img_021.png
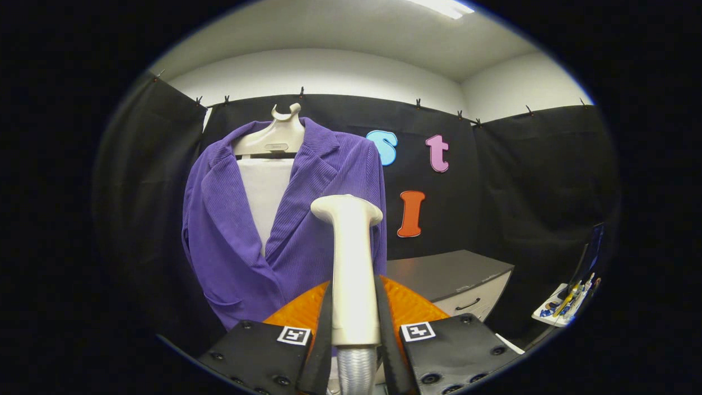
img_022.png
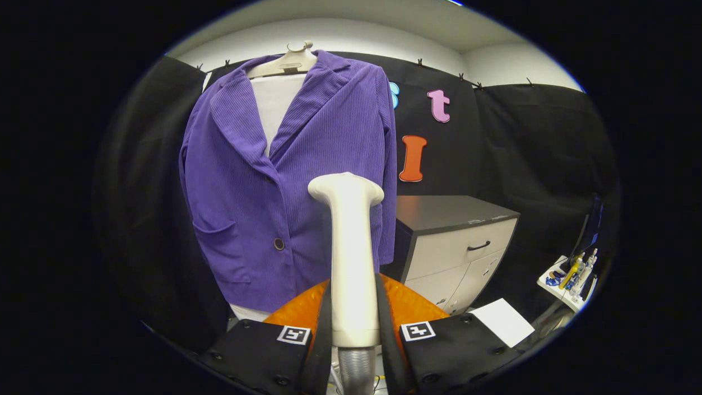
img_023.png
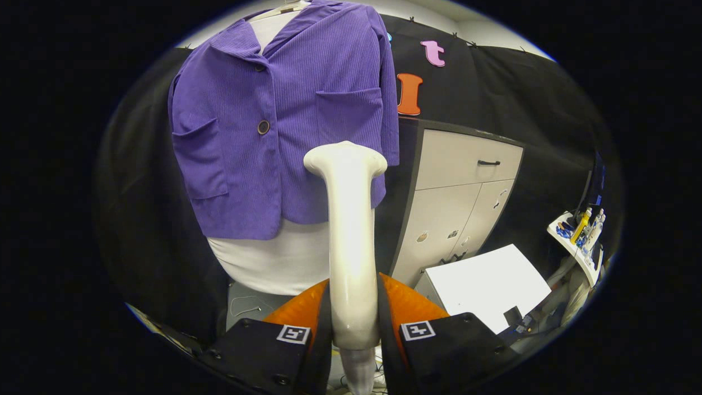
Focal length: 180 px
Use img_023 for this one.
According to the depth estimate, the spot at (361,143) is 283 millimeters from the camera.
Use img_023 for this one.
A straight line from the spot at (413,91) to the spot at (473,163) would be 770 millimeters long.
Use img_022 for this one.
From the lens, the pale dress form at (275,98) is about 274 millimeters away.
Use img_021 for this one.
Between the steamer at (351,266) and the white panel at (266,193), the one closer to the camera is the steamer.
